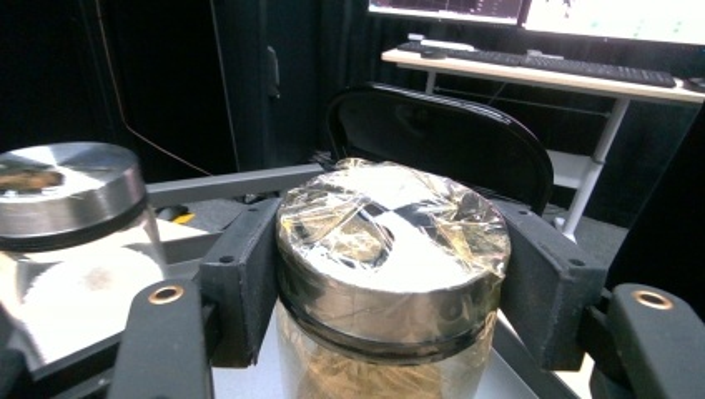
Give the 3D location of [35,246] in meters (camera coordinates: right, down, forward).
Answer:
(-0.106, 0.016, 0.121)

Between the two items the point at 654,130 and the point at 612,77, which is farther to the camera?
the point at 654,130

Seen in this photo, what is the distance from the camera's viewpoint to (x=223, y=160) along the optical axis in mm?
1301

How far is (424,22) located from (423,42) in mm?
176

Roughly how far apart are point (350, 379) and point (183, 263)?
0.754 feet

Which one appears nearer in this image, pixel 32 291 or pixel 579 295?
pixel 579 295

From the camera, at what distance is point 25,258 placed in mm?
123

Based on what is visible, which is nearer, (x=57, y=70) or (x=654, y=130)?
(x=57, y=70)

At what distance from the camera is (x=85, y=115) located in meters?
1.166

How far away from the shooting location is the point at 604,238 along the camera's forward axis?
1.862 metres

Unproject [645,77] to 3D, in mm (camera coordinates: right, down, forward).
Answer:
(1054, -438, 1287)

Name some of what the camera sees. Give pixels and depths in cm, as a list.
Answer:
- white desk (539, 75): 130.7 cm

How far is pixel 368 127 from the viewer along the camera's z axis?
0.768 meters

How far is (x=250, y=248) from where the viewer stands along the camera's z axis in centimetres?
7.4

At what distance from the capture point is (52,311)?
0.134 metres

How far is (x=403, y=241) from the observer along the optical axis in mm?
79

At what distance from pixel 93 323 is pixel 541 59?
6.074 feet

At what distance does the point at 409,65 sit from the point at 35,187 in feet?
5.010
